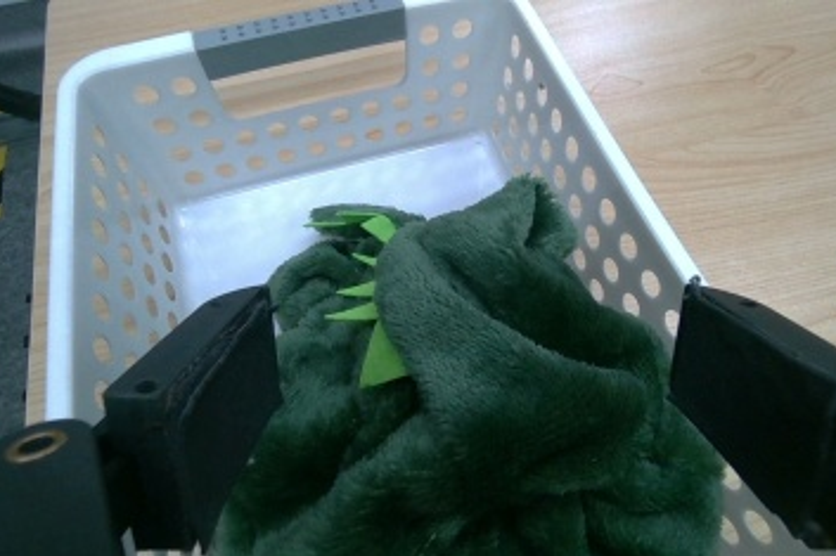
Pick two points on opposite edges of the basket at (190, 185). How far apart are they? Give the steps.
Real size ≈ 17.3 cm
Edges: (52, 233), (623, 158)
Apparent size = sqrt((623 - 52)^2 + (233 - 158)^2) = 576 px
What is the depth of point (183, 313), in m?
0.210
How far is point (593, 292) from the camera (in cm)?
19.0
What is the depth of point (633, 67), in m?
0.286
